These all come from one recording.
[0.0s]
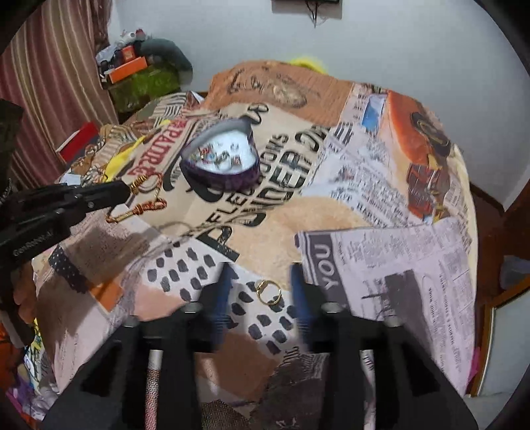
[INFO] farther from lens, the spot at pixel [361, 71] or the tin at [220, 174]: the spot at pixel [361, 71]
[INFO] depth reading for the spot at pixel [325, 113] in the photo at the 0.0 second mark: 421 mm
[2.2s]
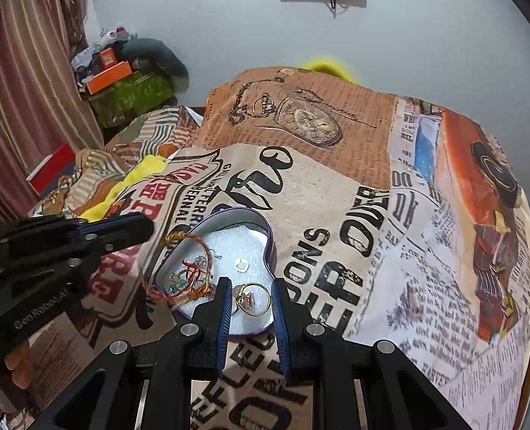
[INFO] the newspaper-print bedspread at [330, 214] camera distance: 227 mm
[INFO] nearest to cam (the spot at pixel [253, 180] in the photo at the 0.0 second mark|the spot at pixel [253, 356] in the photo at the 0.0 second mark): the spot at pixel [253, 356] in the photo at the 0.0 second mark
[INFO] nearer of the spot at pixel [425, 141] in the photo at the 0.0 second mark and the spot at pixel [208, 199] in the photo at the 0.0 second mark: the spot at pixel [208, 199] in the photo at the 0.0 second mark
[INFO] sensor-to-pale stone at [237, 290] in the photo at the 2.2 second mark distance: 164 mm
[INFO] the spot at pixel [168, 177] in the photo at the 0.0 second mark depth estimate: 258 mm
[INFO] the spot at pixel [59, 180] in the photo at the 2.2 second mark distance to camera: 631 mm
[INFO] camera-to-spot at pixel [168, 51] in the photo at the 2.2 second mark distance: 1084 mm
